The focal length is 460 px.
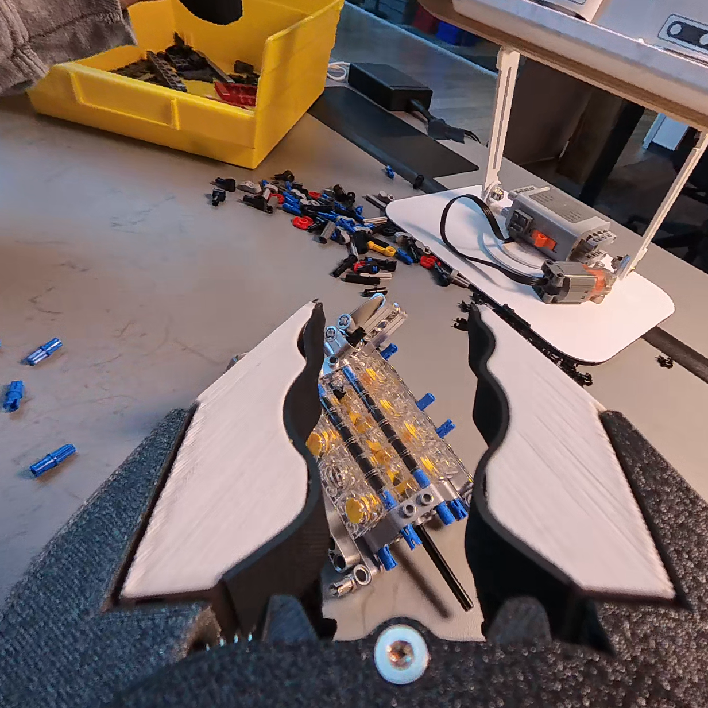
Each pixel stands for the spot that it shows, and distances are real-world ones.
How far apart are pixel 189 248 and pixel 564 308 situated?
0.887 ft

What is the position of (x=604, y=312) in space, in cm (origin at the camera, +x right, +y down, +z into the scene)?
(19.5, -3.3, 33.8)

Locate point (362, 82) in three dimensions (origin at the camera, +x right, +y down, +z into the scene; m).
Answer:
(0.017, -0.365, 0.627)

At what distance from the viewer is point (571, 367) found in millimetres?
291

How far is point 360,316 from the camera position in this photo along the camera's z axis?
208 millimetres

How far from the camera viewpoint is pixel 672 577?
59 millimetres

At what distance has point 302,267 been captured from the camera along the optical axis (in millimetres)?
326

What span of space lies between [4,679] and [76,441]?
6.77 inches

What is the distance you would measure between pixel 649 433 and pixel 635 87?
198mm

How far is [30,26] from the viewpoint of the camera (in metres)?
0.255

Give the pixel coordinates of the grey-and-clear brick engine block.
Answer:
[381, 440]

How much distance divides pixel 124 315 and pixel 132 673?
0.242 metres

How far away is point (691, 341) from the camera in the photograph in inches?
13.25

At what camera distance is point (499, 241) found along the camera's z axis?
376 millimetres

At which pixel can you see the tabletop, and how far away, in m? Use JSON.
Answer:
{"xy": [89, 238], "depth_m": 0.313}

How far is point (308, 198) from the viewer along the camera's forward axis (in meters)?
0.388
